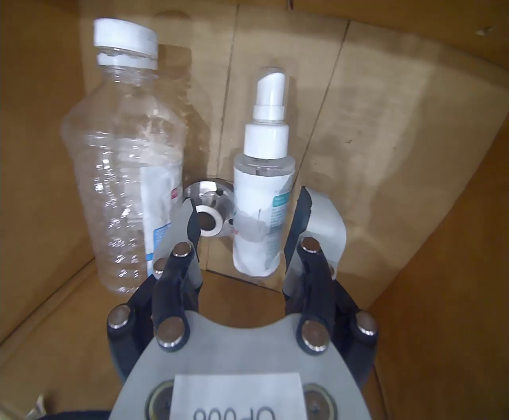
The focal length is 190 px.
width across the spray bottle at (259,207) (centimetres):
3.7
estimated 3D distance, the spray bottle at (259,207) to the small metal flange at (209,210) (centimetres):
4.3
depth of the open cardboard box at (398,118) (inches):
4.2
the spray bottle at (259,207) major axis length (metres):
0.131
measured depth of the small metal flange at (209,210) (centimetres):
14.2
